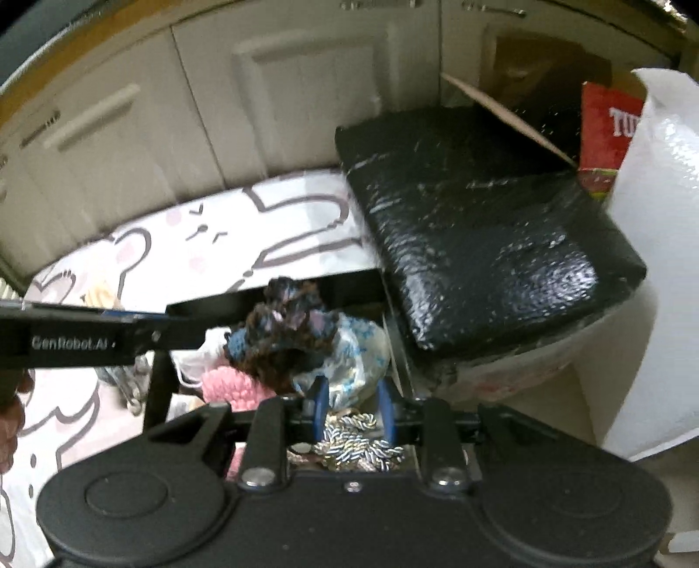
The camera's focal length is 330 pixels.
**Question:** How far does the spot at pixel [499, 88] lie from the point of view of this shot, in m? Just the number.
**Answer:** 0.39

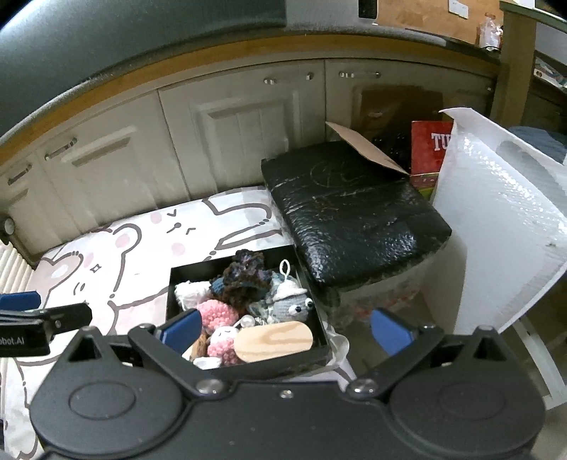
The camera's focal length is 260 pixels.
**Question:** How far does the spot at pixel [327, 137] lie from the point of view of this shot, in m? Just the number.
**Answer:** 0.60

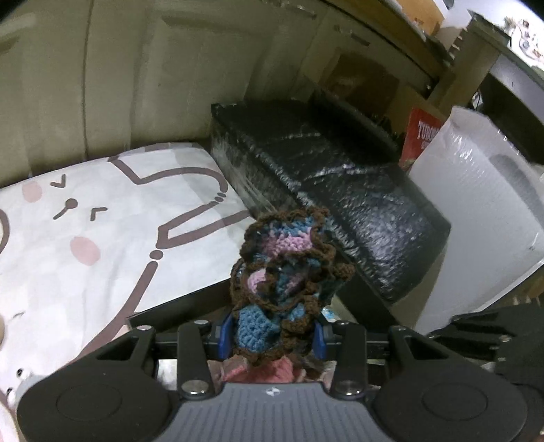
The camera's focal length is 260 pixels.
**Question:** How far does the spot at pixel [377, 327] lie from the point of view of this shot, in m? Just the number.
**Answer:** 0.22

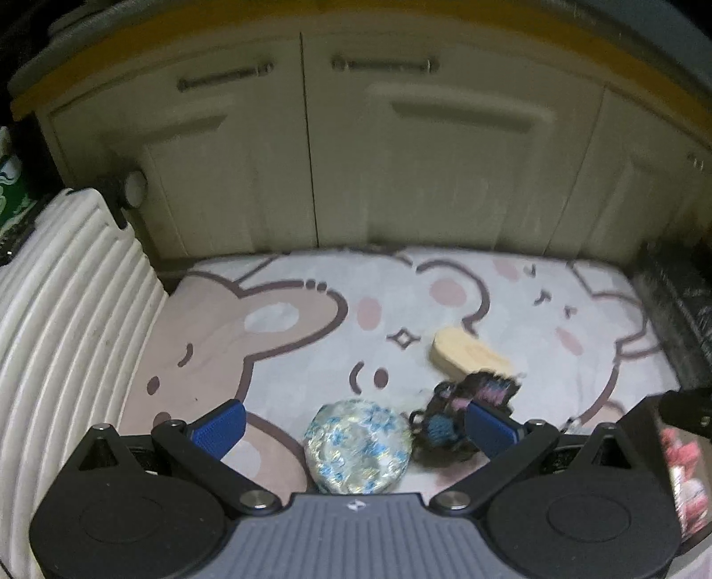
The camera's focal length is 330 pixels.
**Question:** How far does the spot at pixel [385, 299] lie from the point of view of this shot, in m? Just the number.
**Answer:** 0.39

